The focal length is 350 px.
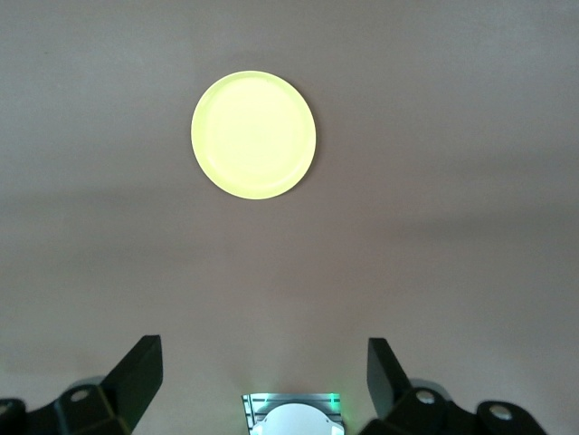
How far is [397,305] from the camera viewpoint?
603 millimetres

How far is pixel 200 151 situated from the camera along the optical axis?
53.3cm

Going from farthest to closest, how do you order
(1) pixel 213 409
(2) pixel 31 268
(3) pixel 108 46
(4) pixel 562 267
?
(1) pixel 213 409, (2) pixel 31 268, (4) pixel 562 267, (3) pixel 108 46

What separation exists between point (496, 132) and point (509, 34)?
12.5 cm

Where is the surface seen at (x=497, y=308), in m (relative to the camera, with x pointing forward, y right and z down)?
(0.588, 0.348, 0.152)

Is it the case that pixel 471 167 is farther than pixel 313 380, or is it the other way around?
pixel 313 380

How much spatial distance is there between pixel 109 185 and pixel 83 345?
351mm

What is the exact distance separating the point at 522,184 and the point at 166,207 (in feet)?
1.826

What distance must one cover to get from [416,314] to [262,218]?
12.37 inches

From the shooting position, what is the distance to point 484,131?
0.497 m

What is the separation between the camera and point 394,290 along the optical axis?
594 millimetres

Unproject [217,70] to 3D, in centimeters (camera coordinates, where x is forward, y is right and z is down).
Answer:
(50.2, -10.7, -21.4)

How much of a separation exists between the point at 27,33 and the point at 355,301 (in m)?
0.654

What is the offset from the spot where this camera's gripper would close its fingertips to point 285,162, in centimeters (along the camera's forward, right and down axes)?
(36.9, 0.1, -14.5)

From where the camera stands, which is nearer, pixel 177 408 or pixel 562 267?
pixel 562 267

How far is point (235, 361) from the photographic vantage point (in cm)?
67.5

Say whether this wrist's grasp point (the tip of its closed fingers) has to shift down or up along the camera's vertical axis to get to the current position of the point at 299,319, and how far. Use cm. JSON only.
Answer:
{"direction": "down", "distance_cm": 12.1}

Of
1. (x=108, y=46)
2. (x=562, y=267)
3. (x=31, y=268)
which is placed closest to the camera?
(x=108, y=46)

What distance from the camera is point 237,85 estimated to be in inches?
19.78

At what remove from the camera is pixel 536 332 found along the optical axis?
59.7 centimetres

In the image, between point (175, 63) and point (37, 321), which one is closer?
point (175, 63)

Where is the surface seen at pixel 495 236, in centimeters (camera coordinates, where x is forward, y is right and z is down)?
(54.7, 32.0, 2.8)

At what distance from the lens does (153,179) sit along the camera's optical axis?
566mm

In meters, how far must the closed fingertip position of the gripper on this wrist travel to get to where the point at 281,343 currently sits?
0.517

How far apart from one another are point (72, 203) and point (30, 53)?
0.765 ft

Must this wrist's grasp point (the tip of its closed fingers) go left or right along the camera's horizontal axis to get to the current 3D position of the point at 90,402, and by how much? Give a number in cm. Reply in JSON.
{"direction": "left", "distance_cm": 4.9}

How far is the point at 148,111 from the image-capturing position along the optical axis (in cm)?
53.0
